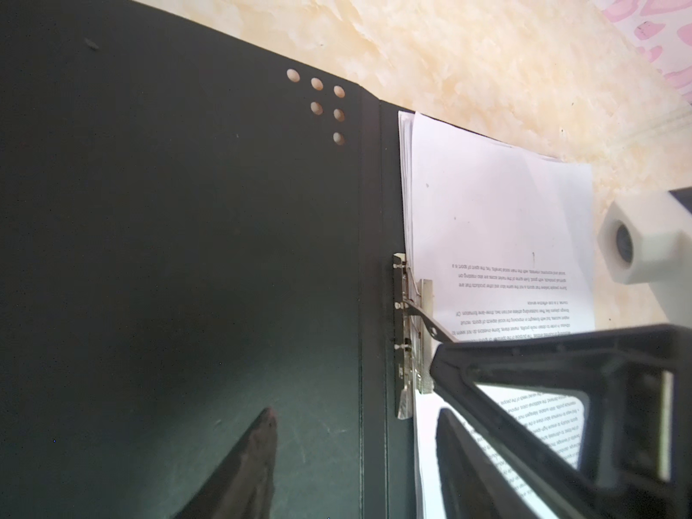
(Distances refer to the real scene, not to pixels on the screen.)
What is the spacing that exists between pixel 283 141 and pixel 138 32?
3.11 inches

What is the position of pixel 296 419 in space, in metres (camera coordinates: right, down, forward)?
(-0.025, 0.079, 0.155)

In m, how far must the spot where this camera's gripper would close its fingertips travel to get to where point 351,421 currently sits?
0.081

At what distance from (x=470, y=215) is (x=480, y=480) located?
0.192 metres

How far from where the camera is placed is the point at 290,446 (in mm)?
152

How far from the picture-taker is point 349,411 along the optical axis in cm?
16.7

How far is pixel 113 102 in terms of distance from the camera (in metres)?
0.136

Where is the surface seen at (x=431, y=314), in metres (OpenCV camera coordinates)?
(0.056, 0.034, 0.187)

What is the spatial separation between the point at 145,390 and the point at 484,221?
239 mm

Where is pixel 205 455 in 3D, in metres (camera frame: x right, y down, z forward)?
(-0.064, 0.084, 0.136)

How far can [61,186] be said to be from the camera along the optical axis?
0.410ft

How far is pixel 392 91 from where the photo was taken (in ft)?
0.701

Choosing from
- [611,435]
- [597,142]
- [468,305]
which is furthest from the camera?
[597,142]

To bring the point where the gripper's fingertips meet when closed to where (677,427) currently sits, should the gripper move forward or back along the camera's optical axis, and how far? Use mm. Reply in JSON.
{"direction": "back", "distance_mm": 17}

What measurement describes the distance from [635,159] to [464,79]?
0.323m

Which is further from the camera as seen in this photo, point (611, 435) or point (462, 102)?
point (462, 102)

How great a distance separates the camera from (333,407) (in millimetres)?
163

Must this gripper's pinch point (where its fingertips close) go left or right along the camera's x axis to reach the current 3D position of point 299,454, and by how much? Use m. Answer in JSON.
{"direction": "left", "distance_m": 0.026}

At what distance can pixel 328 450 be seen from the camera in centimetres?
16.0

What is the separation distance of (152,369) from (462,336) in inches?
7.33

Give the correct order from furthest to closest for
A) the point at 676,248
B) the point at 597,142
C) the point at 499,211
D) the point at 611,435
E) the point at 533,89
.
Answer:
the point at 597,142, the point at 533,89, the point at 499,211, the point at 676,248, the point at 611,435

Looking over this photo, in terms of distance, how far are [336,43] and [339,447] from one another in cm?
23.8

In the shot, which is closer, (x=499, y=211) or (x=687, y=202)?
(x=687, y=202)

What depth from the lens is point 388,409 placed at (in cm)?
17.9

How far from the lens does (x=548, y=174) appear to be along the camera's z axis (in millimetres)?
278

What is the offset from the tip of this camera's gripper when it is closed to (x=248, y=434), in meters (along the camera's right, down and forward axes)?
(-0.029, -0.005, -0.012)

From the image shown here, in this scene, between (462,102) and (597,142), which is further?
(597,142)
